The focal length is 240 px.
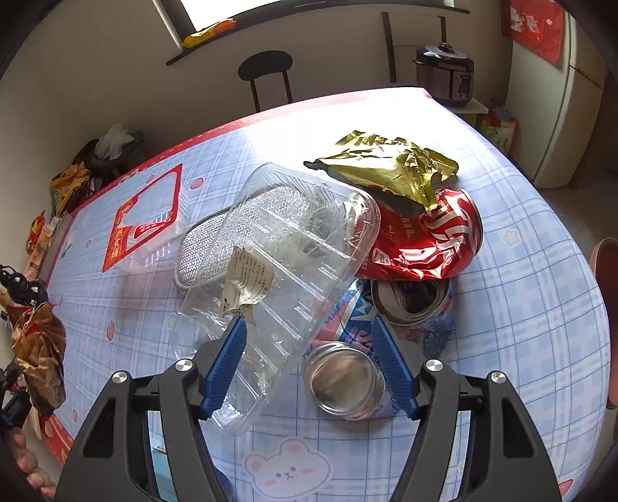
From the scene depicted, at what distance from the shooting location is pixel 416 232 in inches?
6.01

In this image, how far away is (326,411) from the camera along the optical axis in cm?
14.4

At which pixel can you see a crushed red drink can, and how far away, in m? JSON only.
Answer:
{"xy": [428, 239], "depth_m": 0.143}

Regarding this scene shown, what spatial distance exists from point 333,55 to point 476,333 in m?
1.27

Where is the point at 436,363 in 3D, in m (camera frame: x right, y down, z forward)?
(0.045, 0.038, 0.069)

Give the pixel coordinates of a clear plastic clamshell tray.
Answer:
[285, 277]

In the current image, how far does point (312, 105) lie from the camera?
1.186 ft

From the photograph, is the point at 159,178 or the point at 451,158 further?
the point at 159,178

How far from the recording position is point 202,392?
0.06 metres

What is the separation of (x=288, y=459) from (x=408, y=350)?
0.446ft

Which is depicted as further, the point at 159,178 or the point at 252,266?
the point at 159,178

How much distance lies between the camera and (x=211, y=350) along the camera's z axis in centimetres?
8.4

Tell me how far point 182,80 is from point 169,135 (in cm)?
34.9

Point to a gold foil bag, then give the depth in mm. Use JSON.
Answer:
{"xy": [390, 169], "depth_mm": 158}

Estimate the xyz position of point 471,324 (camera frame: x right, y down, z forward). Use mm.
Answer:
(124, 51, 144)

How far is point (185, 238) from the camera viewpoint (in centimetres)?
24.6

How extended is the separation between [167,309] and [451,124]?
1.413 feet

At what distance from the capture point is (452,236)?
130 millimetres

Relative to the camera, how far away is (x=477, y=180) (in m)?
0.20

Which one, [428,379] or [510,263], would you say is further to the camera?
[510,263]
